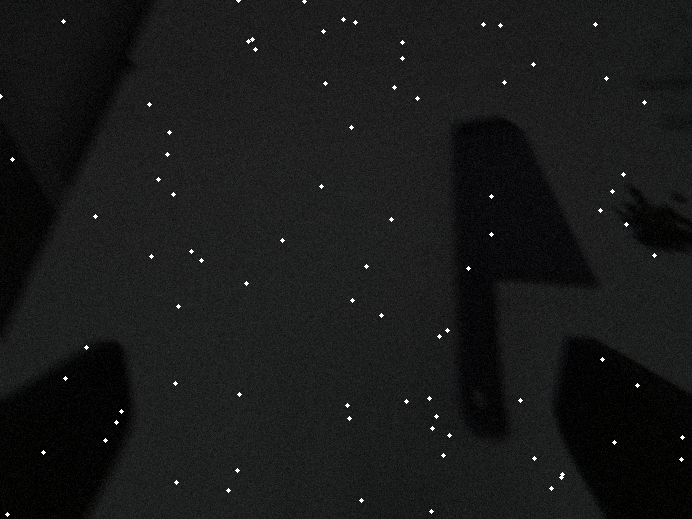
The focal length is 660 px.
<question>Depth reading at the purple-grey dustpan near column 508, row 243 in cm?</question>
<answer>approx. 45.1 centimeters</answer>
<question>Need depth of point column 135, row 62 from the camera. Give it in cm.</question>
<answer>approx. 61.3 centimeters</answer>
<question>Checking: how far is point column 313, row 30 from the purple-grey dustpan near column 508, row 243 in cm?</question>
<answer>approx. 31.2 centimeters</answer>
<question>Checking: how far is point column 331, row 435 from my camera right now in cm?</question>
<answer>approx. 36.9 centimeters</answer>
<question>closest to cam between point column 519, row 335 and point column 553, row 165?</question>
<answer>point column 519, row 335</answer>
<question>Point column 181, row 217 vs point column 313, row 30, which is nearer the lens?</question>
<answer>point column 181, row 217</answer>
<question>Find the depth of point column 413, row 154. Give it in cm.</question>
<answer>approx. 51.7 centimeters</answer>
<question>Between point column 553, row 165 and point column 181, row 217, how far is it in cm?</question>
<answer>approx. 28.1 centimeters</answer>
